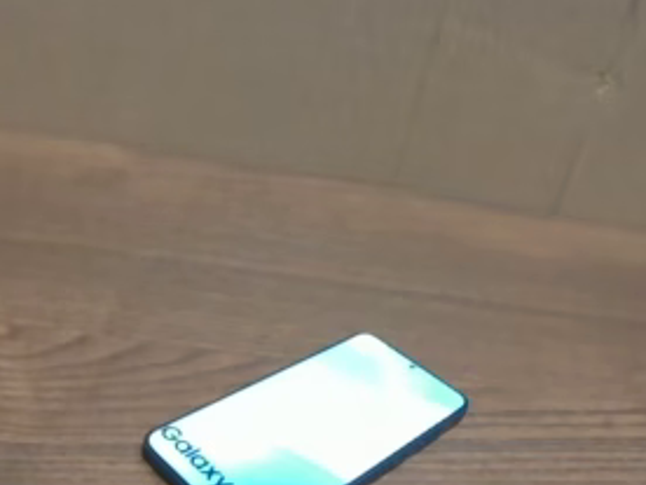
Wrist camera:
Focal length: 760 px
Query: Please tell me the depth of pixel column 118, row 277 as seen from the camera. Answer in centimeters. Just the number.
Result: 43.9
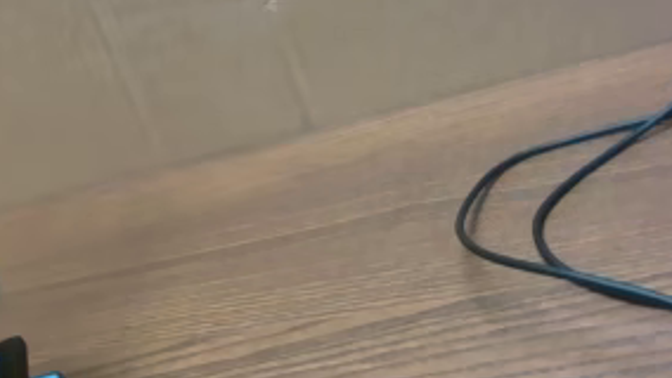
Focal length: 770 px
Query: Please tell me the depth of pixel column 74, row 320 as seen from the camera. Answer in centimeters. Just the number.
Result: 50.5
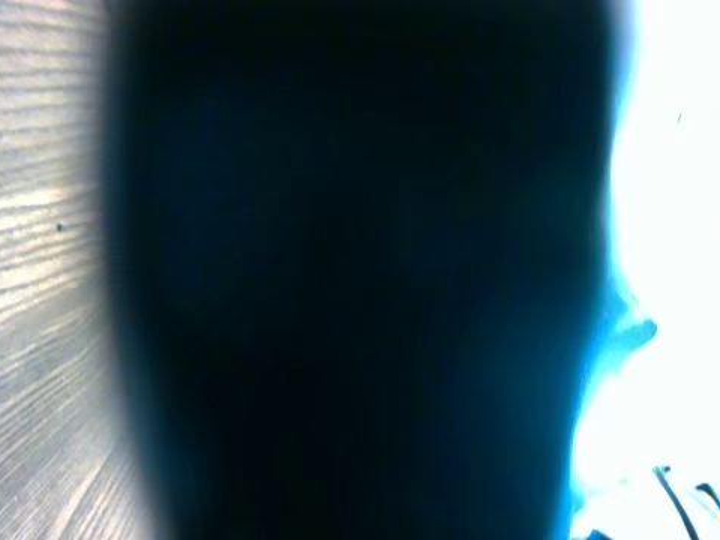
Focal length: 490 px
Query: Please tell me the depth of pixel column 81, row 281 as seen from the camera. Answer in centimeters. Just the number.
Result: 27.3
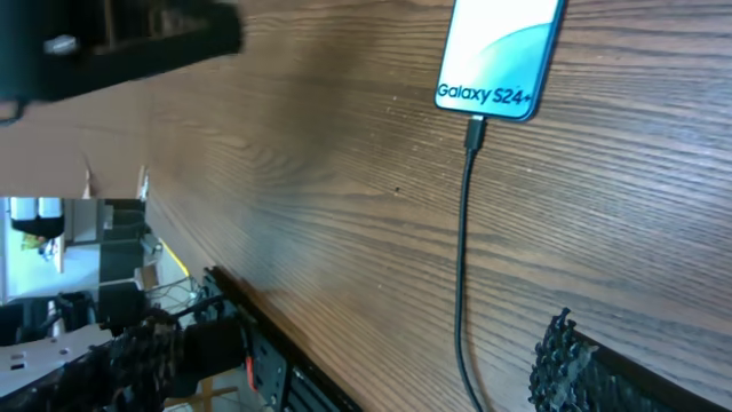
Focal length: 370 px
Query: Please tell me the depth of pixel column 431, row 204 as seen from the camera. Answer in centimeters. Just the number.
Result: 28.9
